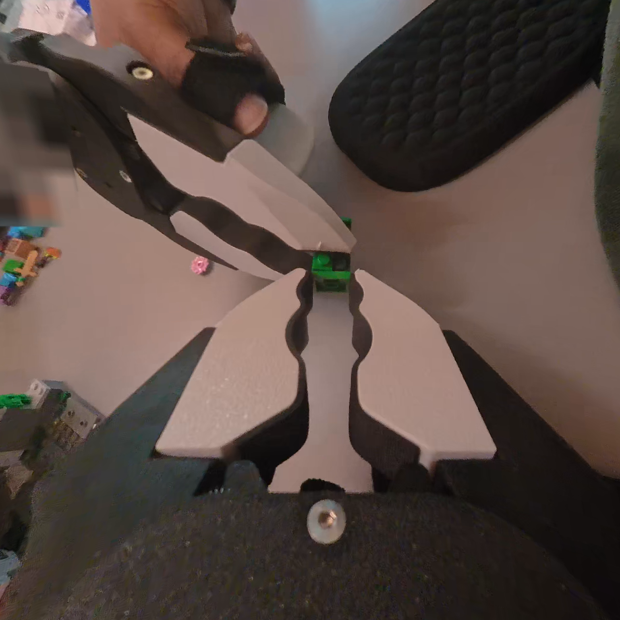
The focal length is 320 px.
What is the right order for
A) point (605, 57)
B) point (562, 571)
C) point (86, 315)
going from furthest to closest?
point (86, 315), point (605, 57), point (562, 571)

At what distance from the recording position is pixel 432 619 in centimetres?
4.1

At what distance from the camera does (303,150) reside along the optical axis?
13.5 centimetres

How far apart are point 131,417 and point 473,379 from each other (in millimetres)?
77

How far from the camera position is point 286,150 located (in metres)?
0.133

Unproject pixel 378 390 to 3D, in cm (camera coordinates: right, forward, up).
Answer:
(1.6, 7.5, -1.9)

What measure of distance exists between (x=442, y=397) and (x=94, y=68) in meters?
0.144

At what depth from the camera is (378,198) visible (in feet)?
0.727

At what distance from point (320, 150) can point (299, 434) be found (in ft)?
0.770

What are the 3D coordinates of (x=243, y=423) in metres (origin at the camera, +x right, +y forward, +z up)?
(-0.013, 0.069, -0.023)

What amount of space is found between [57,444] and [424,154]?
1.073ft

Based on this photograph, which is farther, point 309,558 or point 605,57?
point 605,57

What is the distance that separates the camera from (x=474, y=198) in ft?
0.646

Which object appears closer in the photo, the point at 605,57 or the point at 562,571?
the point at 562,571

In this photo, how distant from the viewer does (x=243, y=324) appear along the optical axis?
97mm

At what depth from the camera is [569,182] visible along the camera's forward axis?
0.178 m

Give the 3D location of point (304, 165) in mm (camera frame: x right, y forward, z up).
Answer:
(-2, 134, 60)

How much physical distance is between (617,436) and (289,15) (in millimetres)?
426

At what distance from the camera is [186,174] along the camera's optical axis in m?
0.127

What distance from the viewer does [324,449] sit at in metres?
0.189

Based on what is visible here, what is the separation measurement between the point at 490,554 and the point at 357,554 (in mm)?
19

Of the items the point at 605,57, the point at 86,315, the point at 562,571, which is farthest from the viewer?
the point at 86,315
